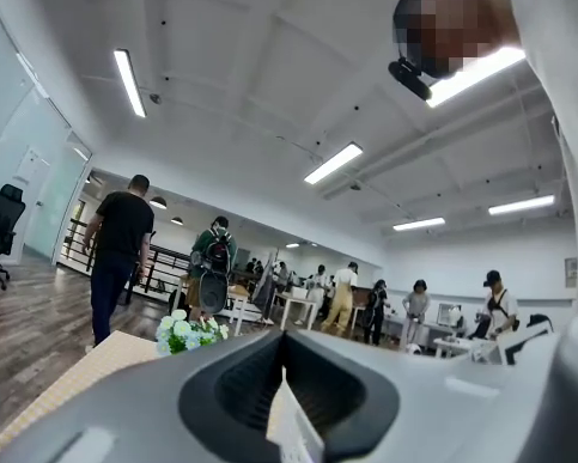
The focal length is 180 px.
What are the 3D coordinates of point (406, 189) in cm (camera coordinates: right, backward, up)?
(250.0, -347.8, 90.5)

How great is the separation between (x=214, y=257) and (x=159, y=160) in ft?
9.276

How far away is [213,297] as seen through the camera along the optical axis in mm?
1693

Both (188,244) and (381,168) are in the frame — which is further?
(188,244)

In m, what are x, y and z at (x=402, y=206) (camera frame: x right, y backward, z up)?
(2.752, -4.006, 0.623)

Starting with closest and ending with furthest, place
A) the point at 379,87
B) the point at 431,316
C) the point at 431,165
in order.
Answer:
the point at 379,87 → the point at 431,165 → the point at 431,316

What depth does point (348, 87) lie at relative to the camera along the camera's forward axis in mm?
2055

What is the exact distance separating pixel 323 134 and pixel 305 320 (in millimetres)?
3819

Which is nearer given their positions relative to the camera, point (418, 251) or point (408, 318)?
point (408, 318)

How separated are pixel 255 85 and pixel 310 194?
2706 millimetres

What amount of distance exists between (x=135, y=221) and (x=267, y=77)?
100.37 inches

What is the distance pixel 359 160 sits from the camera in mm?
3215

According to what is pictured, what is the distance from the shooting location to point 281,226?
13.029ft

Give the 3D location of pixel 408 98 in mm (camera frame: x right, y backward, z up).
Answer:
(1601, -1869, 1766)

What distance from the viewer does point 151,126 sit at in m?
3.010

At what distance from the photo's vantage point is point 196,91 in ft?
7.973

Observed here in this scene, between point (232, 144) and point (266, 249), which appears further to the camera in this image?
point (266, 249)

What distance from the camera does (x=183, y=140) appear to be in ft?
10.876

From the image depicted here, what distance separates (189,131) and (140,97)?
1.706 m

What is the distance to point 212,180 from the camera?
3.481 m

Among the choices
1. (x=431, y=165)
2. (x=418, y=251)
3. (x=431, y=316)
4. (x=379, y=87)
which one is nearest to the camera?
(x=379, y=87)

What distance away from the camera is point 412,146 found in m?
2.380

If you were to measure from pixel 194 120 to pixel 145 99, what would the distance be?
1088 millimetres
